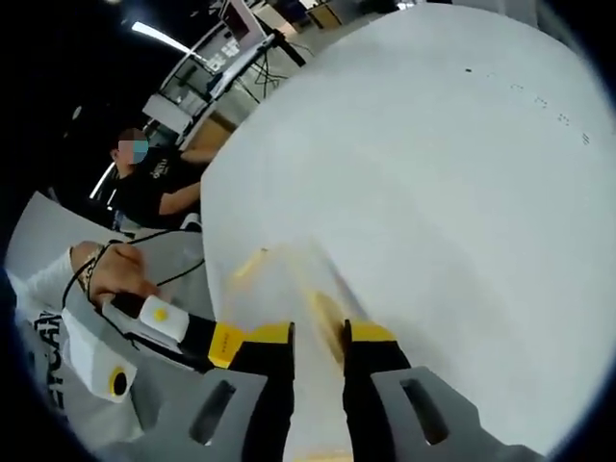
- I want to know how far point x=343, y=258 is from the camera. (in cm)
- 20.9 centimetres
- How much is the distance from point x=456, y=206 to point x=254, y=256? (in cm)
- 26.6 centimetres
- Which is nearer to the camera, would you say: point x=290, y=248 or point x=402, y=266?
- point x=402, y=266
